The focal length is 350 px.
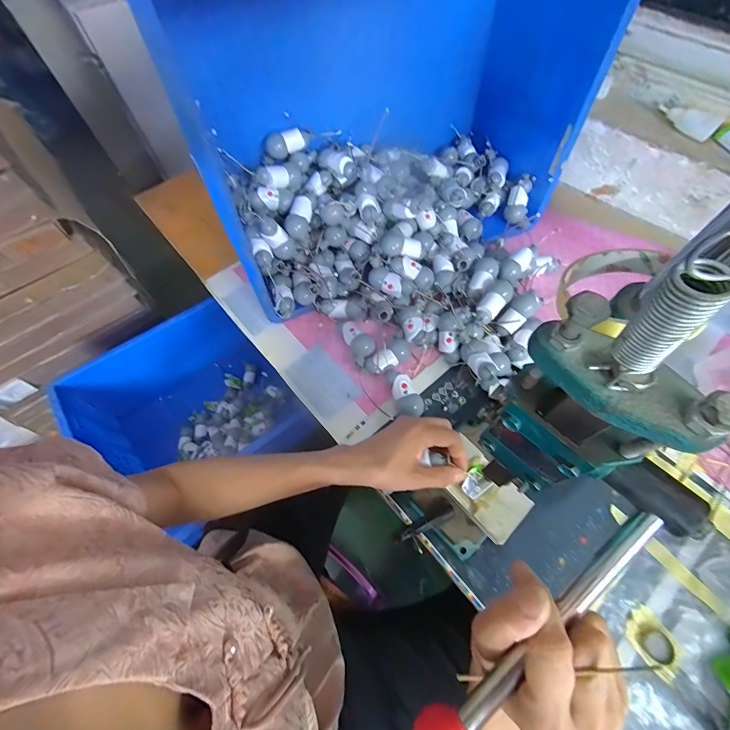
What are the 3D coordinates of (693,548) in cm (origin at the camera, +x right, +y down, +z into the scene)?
(38.1, 21.4, 40.4)

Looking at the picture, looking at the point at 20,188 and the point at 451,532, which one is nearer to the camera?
the point at 451,532

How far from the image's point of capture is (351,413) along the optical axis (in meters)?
0.494

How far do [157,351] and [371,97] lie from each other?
0.741 m

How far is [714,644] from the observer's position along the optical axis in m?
0.361

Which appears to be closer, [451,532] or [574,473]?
[574,473]

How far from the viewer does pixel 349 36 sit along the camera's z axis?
517 mm

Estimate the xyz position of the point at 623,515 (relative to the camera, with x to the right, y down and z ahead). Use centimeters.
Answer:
(30.8, 18.0, 41.5)

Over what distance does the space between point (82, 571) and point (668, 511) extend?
34.0 cm

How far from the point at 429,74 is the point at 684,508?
2.303ft

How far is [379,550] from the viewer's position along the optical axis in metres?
1.037

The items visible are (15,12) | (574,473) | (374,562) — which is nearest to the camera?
(574,473)

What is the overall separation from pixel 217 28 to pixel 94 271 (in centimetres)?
63.3

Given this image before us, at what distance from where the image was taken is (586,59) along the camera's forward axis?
47.4 cm

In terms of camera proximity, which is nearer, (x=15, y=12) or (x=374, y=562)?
(x=374, y=562)

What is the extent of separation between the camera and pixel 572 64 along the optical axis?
49.1 cm

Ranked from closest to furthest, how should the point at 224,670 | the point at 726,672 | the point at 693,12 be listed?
1. the point at 224,670
2. the point at 726,672
3. the point at 693,12

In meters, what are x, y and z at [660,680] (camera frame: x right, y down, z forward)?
(0.292, 0.312, 0.344)

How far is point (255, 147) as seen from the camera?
0.561 meters

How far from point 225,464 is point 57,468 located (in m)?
0.187

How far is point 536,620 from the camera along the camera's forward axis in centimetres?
18.7

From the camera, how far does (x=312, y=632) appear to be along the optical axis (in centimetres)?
44.0

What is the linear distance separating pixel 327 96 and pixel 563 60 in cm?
35.4
